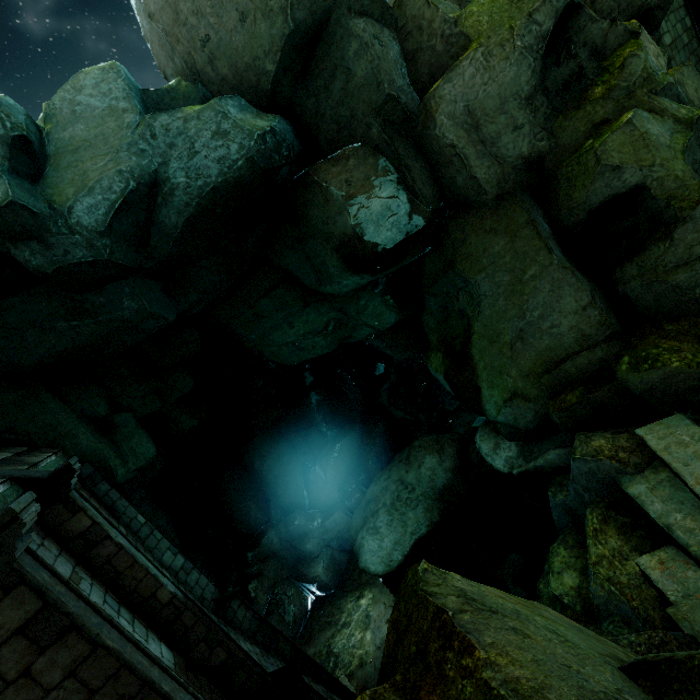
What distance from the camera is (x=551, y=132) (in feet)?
26.5

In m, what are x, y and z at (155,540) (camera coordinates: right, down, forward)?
(-5.47, 5.38, 9.86)

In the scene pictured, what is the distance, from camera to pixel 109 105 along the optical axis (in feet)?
24.5

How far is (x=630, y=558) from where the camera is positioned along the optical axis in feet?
19.6

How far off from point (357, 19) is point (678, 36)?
1462cm

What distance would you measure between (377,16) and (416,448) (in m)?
13.6

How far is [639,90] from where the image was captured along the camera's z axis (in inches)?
295

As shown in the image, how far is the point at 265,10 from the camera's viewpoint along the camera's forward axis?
22.5ft

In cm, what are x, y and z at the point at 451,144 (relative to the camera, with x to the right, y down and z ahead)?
(233, -472, 805)

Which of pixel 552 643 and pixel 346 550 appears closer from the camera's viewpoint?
pixel 552 643

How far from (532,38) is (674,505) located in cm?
929

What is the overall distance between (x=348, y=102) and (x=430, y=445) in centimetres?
1191

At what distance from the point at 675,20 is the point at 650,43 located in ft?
31.9

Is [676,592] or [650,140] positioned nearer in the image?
[676,592]

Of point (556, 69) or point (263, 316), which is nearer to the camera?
point (556, 69)

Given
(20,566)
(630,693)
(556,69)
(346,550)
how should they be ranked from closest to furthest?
(630,693), (20,566), (556,69), (346,550)

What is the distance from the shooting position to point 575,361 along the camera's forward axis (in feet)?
26.2

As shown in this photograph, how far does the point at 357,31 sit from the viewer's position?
7188 mm

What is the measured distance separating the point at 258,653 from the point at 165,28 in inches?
627

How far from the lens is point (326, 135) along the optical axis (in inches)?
332

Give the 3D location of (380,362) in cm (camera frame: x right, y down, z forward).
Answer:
(234, 98, 2722)

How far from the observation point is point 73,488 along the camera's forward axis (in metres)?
6.09

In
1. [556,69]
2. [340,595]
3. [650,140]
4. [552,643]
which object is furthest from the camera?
[340,595]
